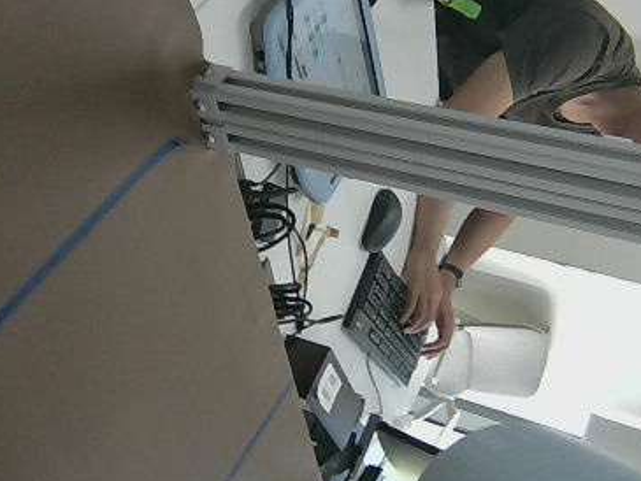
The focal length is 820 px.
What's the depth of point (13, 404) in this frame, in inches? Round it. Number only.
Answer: 21
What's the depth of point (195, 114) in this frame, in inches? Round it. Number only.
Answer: 25
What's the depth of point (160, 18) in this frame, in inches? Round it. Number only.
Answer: 23
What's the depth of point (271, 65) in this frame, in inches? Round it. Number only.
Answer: 34
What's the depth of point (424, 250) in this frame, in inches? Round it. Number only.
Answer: 59
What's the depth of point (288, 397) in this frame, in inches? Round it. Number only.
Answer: 37
